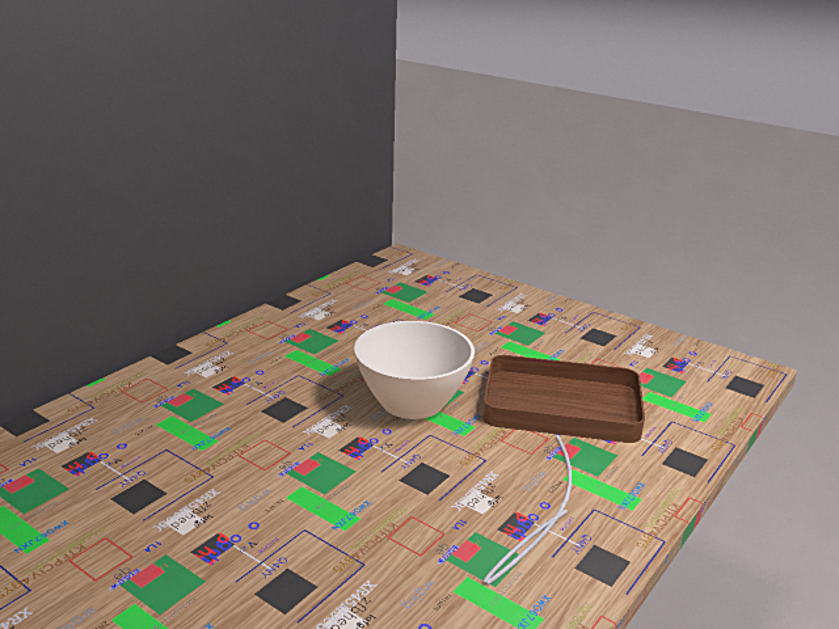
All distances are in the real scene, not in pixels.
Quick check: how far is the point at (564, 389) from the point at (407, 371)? About 8 inches.
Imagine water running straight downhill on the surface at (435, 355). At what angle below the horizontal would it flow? About 65 degrees.
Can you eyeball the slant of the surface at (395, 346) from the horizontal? About 68 degrees.
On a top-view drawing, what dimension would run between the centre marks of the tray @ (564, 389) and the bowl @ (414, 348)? About 7 inches.
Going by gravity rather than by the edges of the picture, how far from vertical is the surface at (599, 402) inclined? About 90 degrees.
